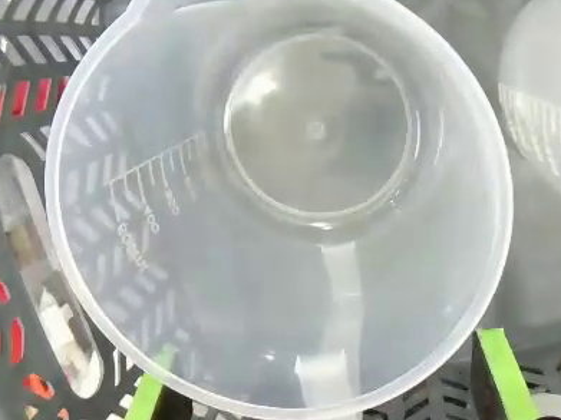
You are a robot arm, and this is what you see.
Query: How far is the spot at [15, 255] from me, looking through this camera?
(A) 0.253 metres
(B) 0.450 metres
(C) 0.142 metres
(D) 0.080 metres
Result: C
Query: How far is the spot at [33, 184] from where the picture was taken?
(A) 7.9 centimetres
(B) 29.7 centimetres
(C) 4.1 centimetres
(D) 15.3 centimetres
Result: D
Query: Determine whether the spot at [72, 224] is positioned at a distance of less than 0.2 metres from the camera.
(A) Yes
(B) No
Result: A
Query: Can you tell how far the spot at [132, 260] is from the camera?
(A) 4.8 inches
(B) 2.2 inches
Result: A
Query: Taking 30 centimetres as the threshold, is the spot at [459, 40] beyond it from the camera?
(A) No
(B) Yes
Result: A
